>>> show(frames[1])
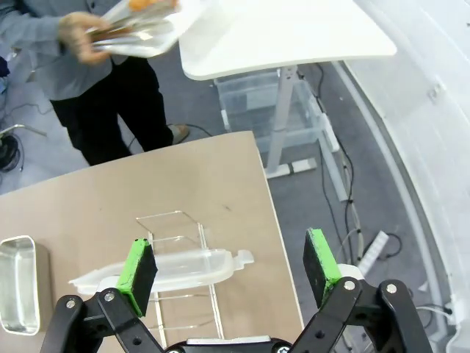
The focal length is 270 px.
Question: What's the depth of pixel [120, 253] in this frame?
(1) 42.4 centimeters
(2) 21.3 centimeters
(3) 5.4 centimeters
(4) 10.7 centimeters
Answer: (1) 42.4 centimeters

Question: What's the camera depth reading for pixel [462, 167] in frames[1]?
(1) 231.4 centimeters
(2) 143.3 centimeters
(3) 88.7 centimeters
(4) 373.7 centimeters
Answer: (3) 88.7 centimeters

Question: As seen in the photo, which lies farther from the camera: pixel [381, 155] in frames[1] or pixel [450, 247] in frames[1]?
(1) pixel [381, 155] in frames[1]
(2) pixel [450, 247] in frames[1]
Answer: (1) pixel [381, 155] in frames[1]

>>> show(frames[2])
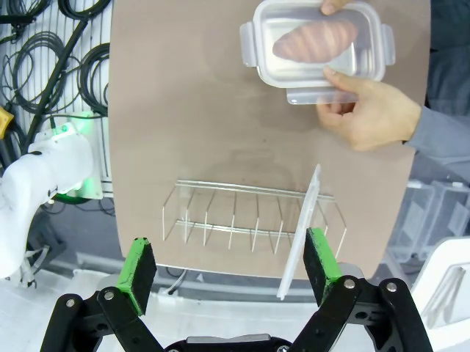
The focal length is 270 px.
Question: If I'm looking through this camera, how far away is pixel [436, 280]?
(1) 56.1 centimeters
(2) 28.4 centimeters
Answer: (1) 56.1 centimeters

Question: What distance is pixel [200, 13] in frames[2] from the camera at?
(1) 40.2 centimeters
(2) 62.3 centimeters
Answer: (1) 40.2 centimeters

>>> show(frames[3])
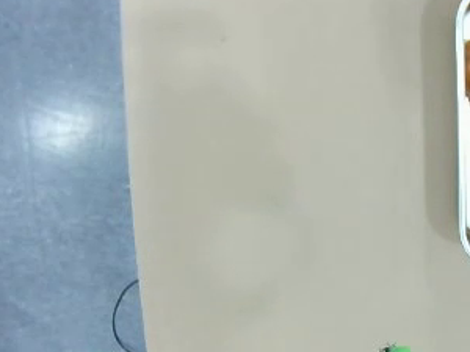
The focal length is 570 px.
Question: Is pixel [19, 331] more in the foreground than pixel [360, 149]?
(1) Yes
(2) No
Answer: (2) No

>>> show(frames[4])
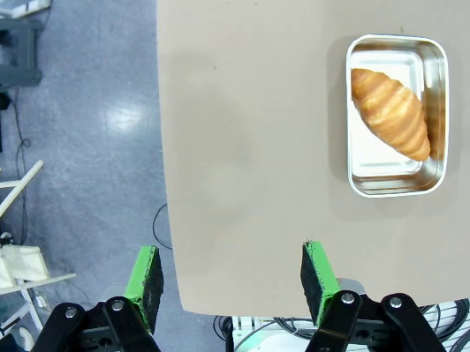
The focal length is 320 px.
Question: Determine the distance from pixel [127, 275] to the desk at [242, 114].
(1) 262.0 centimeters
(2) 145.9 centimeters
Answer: (2) 145.9 centimeters

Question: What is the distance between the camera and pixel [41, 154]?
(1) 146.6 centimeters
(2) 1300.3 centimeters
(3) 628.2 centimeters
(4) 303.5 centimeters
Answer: (1) 146.6 centimeters

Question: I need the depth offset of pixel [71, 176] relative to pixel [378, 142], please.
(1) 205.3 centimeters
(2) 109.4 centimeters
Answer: (2) 109.4 centimeters

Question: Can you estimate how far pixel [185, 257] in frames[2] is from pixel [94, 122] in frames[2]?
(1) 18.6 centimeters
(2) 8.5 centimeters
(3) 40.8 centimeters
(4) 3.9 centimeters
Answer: (3) 40.8 centimeters

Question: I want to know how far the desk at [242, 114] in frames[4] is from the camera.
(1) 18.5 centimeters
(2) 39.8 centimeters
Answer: (2) 39.8 centimeters

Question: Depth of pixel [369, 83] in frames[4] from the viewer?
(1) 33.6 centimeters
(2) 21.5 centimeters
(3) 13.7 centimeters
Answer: (1) 33.6 centimeters

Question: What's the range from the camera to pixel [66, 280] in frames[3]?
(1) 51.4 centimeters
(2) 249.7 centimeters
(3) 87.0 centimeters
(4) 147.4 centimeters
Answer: (4) 147.4 centimeters

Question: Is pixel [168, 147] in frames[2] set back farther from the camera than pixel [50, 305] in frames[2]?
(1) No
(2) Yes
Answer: (1) No

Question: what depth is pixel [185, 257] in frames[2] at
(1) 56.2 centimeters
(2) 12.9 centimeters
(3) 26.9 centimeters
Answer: (1) 56.2 centimeters

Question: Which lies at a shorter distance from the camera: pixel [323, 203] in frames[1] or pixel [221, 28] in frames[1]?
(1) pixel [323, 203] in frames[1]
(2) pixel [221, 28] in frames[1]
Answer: (2) pixel [221, 28] in frames[1]

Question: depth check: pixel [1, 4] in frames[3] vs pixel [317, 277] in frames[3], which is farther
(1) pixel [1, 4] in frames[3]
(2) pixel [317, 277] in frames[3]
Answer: (1) pixel [1, 4] in frames[3]

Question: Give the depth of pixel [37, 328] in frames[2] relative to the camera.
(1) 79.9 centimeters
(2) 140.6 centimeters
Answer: (2) 140.6 centimeters

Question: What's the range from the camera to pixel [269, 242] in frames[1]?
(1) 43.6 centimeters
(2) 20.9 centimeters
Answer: (1) 43.6 centimeters

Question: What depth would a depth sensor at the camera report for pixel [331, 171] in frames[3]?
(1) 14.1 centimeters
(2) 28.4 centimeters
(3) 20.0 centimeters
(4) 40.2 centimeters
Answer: (4) 40.2 centimeters

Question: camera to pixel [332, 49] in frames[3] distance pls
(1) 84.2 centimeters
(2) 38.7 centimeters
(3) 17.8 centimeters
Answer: (2) 38.7 centimeters

